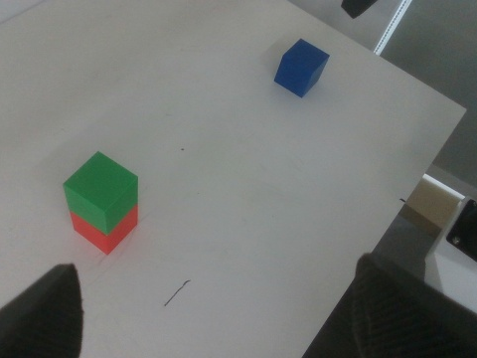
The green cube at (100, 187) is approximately 6.6 cm in width.
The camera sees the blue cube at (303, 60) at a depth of 63.3 cm.
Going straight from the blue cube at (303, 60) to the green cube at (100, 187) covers 36.1 cm.
